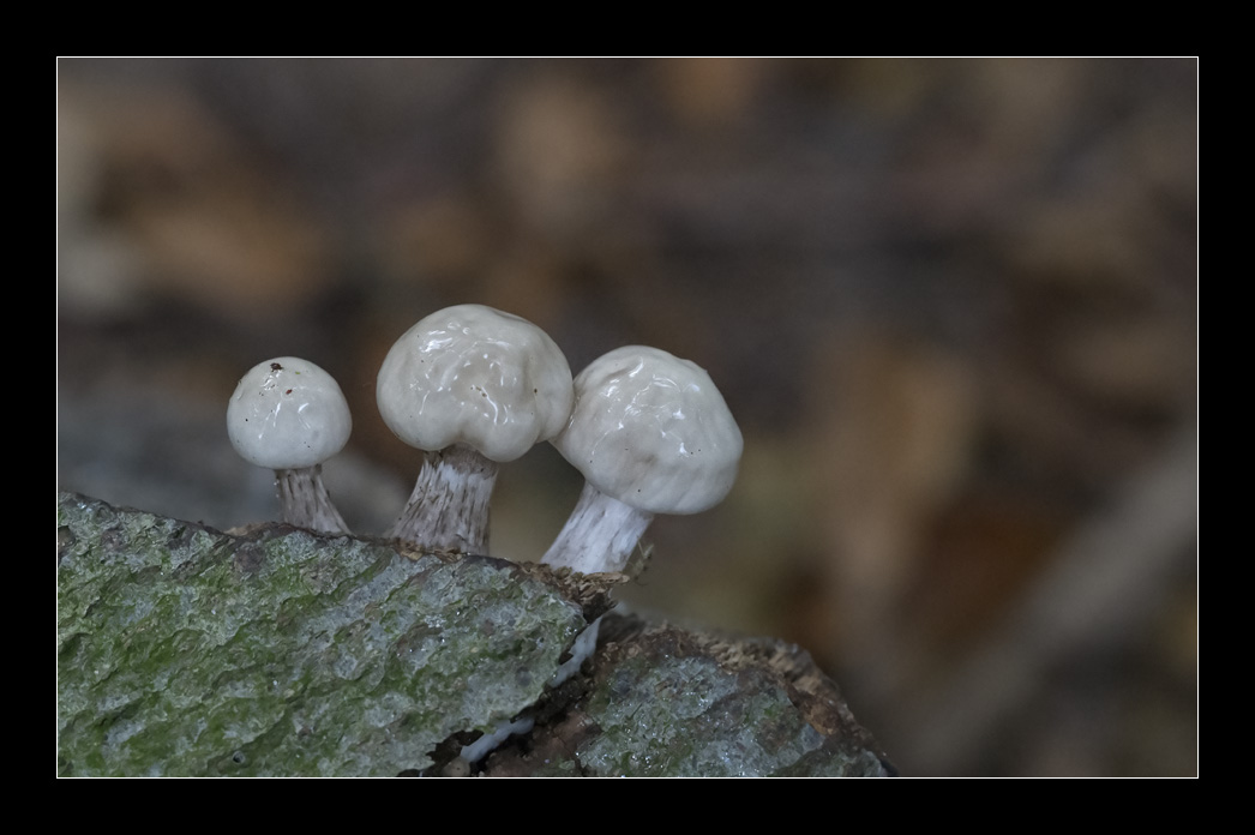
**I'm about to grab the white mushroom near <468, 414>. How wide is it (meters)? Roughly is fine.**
0.02

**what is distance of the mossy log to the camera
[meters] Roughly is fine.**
0.11

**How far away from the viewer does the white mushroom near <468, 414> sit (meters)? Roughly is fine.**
0.12

